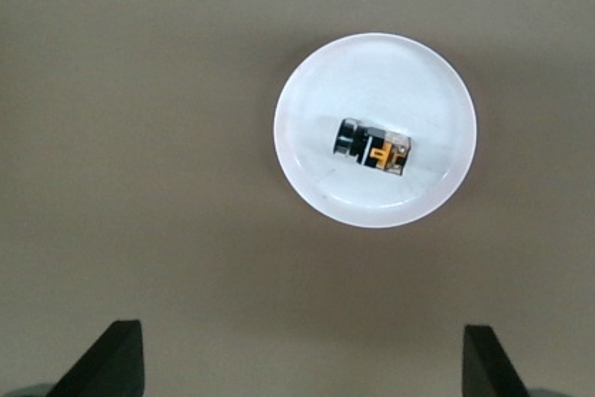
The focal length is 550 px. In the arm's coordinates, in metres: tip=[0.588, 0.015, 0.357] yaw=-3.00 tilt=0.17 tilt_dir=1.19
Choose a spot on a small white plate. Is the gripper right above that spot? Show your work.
Small white plate: at (383, 81)
Spot straight below the gripper: (361, 103)
Gap right in the picture ≈ 0.020 m
Gap up in the picture ≈ 0.020 m
Picture right, in the arm's axes = (cos(yaw), sin(yaw)) = (cos(-3.00), sin(-3.00)) = (-0.990, -0.141)
Picture up, in the arm's axes = (-sin(yaw), cos(yaw)) = (0.141, -0.990)
Move = gap right × picture right + gap up × picture up = 0.020 × (-0.990, -0.141) + 0.020 × (0.141, -0.990) = (-0.017, -0.023) m
Target = tip + move = (0.588, 0.015) + (-0.017, -0.023) = (0.571, -0.008) m
Distance to move = √((-0.017)² + (-0.023)²) = 0.029 m
Lined up (within 0.02 m)? 0.029 ≥ 0.02, so no
